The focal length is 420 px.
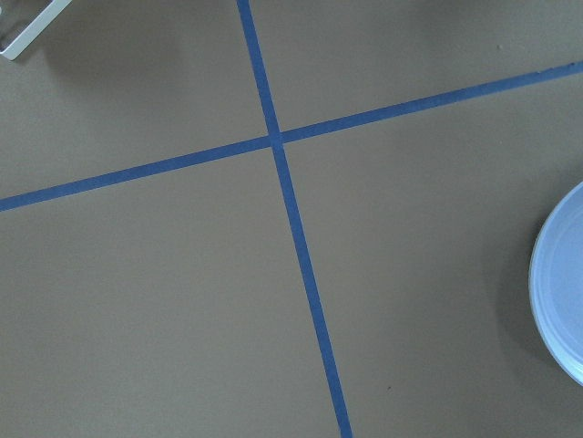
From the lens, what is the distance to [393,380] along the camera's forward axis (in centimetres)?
37.9

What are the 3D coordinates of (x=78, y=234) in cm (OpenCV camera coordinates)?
(-19.1, 1.2, 37.9)

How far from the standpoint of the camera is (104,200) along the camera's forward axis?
0.378m

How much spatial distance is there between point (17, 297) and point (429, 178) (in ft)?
1.262

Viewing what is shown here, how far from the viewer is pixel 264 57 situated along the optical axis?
0.377 metres

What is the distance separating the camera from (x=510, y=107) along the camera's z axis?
376 millimetres

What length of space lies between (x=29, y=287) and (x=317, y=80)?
318 mm

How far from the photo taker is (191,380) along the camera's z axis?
14.94 inches

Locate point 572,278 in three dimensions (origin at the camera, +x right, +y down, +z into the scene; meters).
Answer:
(0.249, 0.051, 0.373)

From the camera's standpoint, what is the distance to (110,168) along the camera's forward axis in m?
0.378

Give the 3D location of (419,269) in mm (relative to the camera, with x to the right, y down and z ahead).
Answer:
(114, 44, 378)

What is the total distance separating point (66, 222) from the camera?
379mm

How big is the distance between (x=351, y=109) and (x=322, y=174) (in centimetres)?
6.4

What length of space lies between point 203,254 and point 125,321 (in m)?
0.093

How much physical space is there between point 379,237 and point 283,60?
0.179m

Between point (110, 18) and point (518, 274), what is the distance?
0.431m

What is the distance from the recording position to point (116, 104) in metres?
0.378

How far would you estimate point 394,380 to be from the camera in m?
0.379
